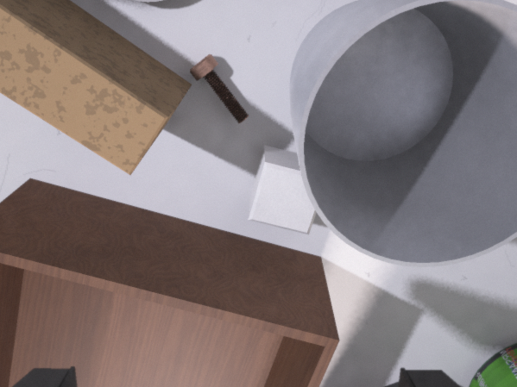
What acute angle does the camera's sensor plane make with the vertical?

68°

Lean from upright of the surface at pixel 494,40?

1°

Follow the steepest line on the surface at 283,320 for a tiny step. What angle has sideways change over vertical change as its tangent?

0°

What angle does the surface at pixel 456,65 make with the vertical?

5°

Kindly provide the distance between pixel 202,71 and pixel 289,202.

0.064 metres

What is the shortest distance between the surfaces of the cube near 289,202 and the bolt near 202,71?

0.015 metres

